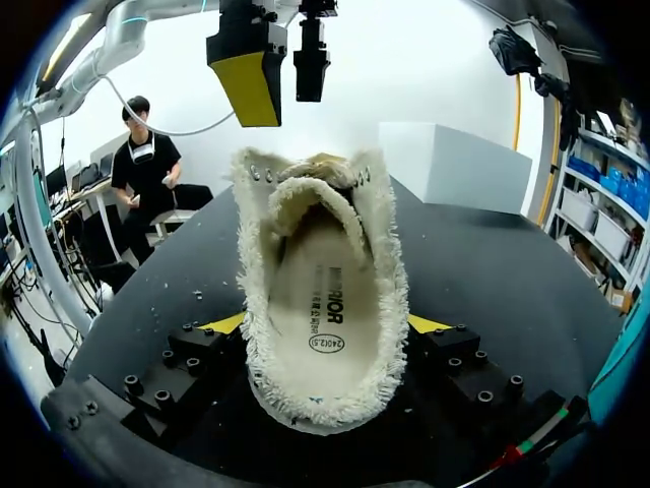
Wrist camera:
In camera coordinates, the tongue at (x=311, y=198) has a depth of 0.126 meters.
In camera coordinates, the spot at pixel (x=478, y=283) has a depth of 0.164 meters.
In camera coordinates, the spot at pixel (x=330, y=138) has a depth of 1.420 meters.
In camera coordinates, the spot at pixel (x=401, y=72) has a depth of 1.113 meters.
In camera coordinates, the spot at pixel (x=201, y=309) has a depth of 0.132 meters.
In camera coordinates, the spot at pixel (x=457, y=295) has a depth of 0.153 meters.
